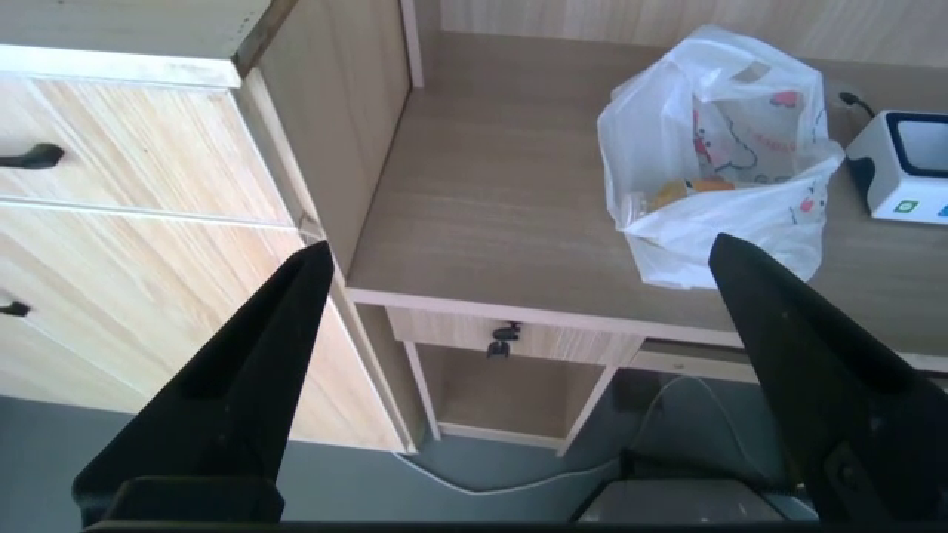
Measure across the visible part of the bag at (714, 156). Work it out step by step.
Physical size ≈ 24.5 cm
Endpoints: (604, 163), (842, 148)
Apparent size = √((842 - 604)² + (163 - 148)²) = 238 px
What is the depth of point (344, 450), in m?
1.069
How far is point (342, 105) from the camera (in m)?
0.435
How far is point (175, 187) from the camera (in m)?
0.368
